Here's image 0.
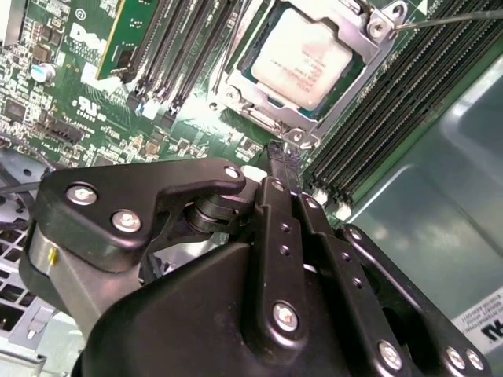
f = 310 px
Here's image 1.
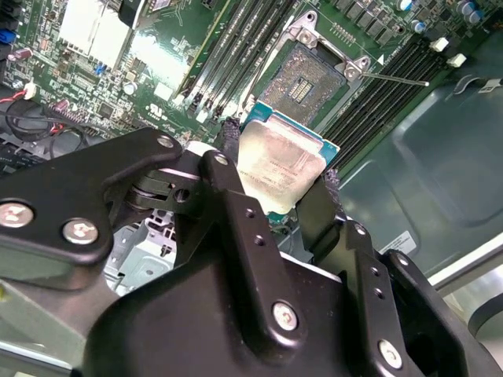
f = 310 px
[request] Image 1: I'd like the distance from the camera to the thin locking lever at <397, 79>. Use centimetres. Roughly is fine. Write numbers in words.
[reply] twenty-five centimetres
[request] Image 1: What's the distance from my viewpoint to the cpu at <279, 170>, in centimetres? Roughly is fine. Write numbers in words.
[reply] fifteen centimetres
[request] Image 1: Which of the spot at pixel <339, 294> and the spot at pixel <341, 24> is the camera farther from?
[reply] the spot at pixel <341, 24>
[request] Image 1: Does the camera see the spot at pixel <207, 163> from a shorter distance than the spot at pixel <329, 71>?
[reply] yes
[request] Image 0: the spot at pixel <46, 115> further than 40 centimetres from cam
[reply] no
